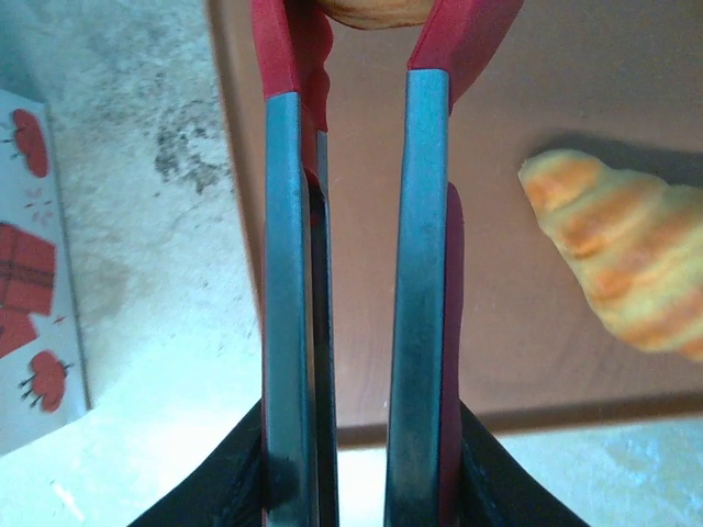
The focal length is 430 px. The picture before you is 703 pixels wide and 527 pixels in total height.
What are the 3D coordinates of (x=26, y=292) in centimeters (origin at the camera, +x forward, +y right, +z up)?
(24.8, -18.9, -1.8)

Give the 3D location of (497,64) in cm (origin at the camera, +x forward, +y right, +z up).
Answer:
(23.3, 7.9, 10.7)

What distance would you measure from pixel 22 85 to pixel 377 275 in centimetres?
26.8

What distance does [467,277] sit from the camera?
24.0cm

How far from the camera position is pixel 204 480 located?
0.060m

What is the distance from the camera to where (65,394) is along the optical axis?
0.874 ft

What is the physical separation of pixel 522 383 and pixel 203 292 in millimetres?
196

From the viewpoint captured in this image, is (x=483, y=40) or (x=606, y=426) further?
(x=606, y=426)

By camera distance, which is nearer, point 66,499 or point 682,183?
point 682,183

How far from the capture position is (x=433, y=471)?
0.062m

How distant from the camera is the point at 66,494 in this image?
290 millimetres

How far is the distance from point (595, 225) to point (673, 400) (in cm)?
11.1

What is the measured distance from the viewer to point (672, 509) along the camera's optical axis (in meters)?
0.230

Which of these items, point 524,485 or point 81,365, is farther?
point 81,365

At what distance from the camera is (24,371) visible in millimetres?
241

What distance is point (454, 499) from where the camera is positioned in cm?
6.3

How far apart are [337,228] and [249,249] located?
0.173ft

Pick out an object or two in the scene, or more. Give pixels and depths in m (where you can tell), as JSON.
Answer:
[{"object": "board", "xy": [516, 121], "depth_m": 0.232}, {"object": "golden bun", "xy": [379, 11]}]
